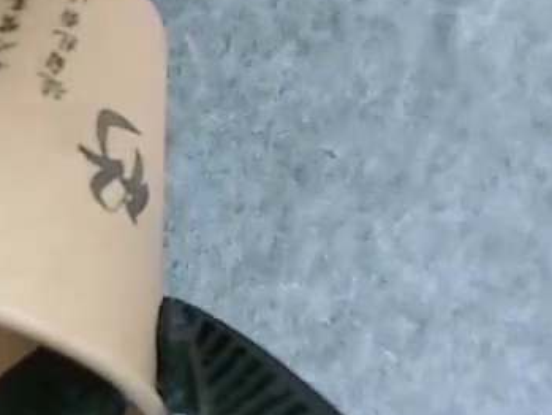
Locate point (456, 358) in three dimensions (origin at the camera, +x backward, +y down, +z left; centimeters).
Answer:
(-22.2, 4.5, -5.3)

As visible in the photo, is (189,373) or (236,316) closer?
(189,373)

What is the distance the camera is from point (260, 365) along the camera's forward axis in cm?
10.8

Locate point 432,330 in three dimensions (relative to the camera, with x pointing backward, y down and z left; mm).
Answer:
(-220, 36, -46)

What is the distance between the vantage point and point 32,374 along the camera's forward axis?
102 mm

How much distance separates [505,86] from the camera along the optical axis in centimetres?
22.0

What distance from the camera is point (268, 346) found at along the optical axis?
0.689ft

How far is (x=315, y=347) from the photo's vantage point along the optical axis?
21.3 cm

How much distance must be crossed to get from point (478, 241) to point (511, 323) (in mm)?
27

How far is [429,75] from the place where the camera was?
0.705 ft

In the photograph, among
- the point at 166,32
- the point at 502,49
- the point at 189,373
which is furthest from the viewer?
the point at 502,49

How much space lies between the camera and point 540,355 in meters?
0.228

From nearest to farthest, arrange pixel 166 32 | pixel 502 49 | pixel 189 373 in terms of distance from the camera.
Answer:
pixel 189 373, pixel 166 32, pixel 502 49

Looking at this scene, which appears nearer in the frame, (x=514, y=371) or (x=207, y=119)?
(x=207, y=119)

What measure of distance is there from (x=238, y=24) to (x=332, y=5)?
0.093 ft

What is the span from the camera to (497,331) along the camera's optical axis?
0.736ft

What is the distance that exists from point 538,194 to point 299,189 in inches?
2.89

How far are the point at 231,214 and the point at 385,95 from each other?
0.187ft

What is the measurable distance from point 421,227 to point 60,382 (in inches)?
5.45

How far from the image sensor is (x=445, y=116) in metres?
0.217

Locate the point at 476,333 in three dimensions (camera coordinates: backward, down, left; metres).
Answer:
(-0.223, 0.038, -0.060)

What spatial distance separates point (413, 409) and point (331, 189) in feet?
0.231

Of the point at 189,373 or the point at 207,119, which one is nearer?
the point at 189,373
